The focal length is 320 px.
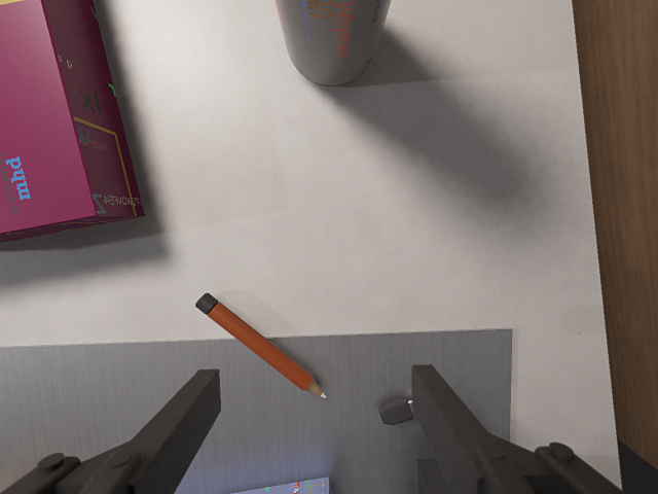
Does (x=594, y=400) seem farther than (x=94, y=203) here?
Yes

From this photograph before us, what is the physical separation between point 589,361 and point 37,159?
1.096ft

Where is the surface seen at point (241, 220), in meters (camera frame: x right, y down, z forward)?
(-0.054, -0.016, 0.196)

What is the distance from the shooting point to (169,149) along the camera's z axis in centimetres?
19.1

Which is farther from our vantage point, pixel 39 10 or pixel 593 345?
pixel 593 345

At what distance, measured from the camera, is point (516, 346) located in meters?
0.20

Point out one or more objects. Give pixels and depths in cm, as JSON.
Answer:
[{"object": "plug", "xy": [396, 411], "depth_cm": 20.0}, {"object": "pen", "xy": [258, 344], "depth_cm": 19.1}]

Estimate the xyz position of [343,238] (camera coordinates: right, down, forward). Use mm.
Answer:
(9, -5, 198)

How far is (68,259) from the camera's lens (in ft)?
0.65

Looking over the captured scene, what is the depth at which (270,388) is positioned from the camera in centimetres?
20.5

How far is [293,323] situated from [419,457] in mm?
123

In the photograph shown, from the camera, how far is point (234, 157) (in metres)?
0.19

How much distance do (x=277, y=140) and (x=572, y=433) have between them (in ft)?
0.89

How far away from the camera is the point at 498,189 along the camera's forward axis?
0.20 m

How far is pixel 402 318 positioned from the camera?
0.666 feet

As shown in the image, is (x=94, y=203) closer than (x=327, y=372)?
Yes

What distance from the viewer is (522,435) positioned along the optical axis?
0.694 feet

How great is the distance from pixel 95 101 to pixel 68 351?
15.3 centimetres
